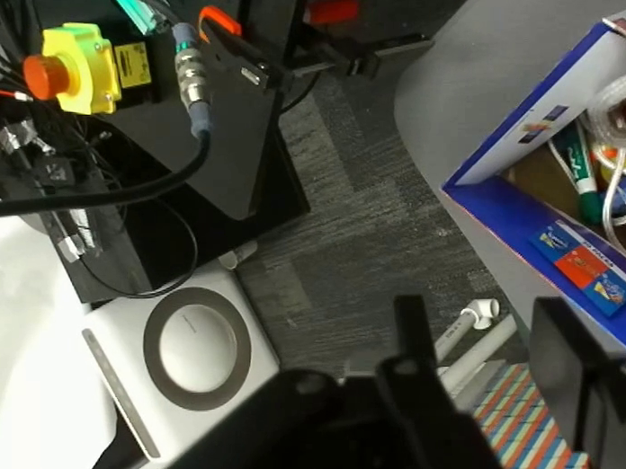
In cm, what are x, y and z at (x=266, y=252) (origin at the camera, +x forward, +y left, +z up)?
(183.7, 12.6, -5.2)

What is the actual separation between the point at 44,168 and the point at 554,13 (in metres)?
1.05

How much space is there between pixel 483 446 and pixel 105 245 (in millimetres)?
1343

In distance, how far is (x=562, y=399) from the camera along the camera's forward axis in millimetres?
139

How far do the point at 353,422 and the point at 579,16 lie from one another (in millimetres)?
583

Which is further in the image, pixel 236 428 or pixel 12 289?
pixel 12 289

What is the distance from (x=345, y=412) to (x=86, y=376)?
171.1cm

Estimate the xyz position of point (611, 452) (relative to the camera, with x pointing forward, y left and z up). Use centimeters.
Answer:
(10.9, -5.1, -3.7)

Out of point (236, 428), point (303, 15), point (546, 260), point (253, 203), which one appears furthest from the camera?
point (253, 203)

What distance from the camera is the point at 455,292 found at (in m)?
1.47

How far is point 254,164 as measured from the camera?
0.62 m

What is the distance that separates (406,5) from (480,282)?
596 millimetres

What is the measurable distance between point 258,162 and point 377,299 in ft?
3.52

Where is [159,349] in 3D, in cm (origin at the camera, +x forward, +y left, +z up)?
(167.9, 38.1, -29.0)

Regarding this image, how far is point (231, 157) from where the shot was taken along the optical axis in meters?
0.64

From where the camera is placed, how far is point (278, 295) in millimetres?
1883

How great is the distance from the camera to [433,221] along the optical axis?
144.2cm

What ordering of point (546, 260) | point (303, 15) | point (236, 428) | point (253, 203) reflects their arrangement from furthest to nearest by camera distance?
point (253, 203), point (303, 15), point (546, 260), point (236, 428)

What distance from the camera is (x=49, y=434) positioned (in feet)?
5.45

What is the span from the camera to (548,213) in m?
0.52

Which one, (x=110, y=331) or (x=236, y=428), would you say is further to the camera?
(x=110, y=331)

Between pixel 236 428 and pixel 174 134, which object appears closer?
pixel 236 428

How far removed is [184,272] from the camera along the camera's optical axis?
1381mm
